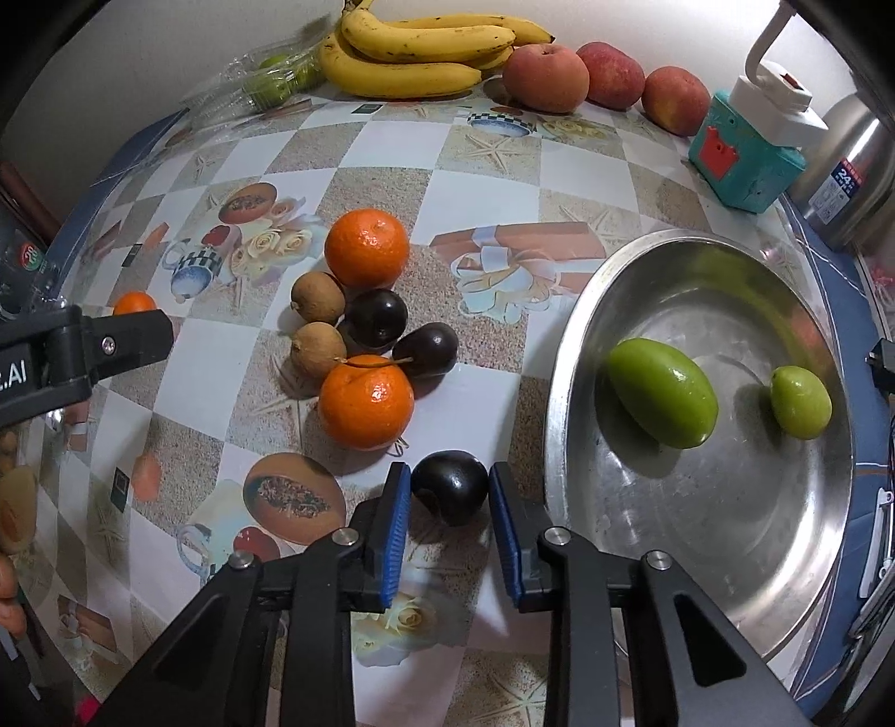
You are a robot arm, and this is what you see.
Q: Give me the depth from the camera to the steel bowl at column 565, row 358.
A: 11.7 centimetres
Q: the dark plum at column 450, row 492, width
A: 2.8 centimetres
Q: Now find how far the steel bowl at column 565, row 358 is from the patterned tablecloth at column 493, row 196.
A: 12.0 centimetres
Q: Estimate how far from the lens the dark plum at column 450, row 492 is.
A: 11.5 centimetres
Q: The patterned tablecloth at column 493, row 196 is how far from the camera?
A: 17.9 centimetres
